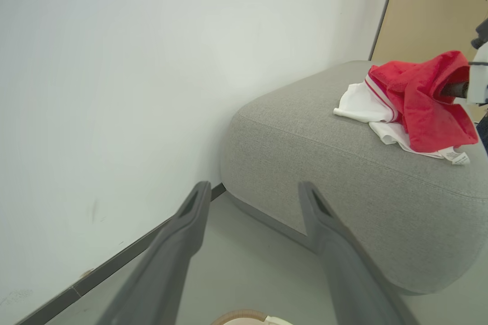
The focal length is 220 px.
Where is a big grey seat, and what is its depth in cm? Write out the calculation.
Location: (331, 171)
Edge pixels: (256, 98), (476, 259)
Size in pixels = sqrt((476 - 256)^2 + (259 - 98)^2) = 273 px
True size ≈ 51.0 cm
Depth = focal length * true size / size in pixels = 220 * 51.0 / 273 = 41.1 cm
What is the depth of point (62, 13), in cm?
27.2
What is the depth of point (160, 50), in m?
0.40
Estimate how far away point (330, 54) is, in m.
1.02
